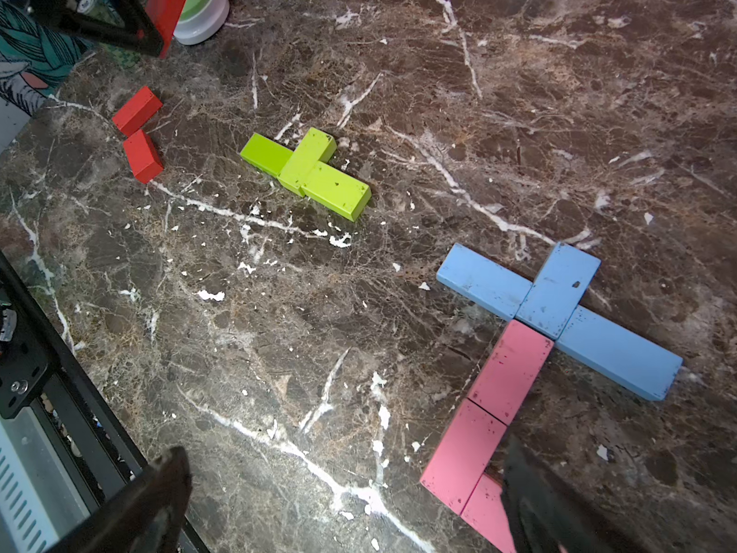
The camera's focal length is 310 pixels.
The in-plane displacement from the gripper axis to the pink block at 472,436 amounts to 8.3 centimeters to the right and 8.6 centimeters down.
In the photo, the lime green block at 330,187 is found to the left of the gripper.
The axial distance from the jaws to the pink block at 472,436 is 7.8 centimeters.
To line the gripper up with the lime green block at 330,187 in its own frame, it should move 1.4 centimeters to the left and 3.5 centimeters up.
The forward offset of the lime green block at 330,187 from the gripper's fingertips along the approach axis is 22.9 centimeters.
